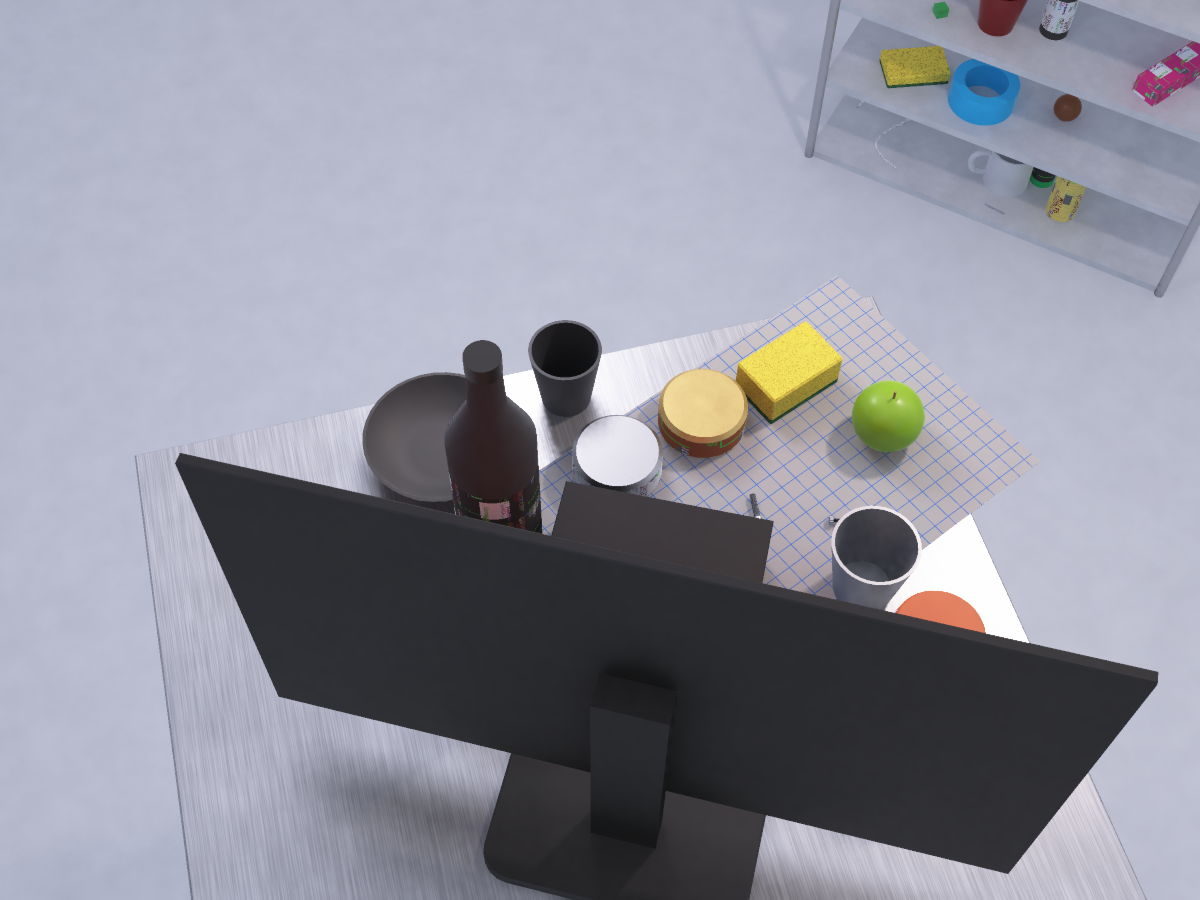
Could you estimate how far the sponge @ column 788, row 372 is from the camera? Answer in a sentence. I'd estimate 1.47 metres.
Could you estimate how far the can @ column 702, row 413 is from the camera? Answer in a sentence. I'd estimate 1.45 metres.
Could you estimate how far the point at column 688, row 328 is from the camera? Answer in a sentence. I'd estimate 2.66 metres.
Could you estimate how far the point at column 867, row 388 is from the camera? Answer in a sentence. I'd estimate 1.45 metres.
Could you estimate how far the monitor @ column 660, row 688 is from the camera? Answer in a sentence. I'd estimate 1.04 metres.
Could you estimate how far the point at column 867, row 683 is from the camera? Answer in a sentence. I'd estimate 0.96 metres.
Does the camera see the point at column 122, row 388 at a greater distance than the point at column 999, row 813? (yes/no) Yes
